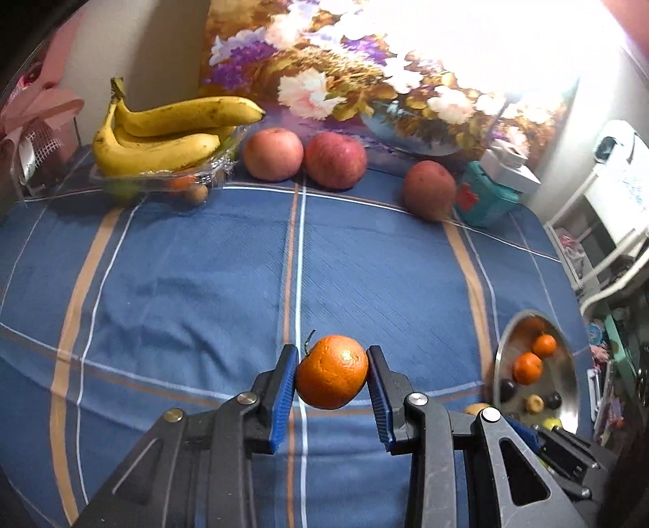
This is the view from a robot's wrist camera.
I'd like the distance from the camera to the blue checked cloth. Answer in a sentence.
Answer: The blue checked cloth sits 20.4 centimeters from the camera.
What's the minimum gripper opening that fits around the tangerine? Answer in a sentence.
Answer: The real width of the tangerine is roughly 2.8 centimeters.
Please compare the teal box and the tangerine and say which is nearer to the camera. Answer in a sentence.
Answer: Between the teal box and the tangerine, the one that comes first in depth is the tangerine.
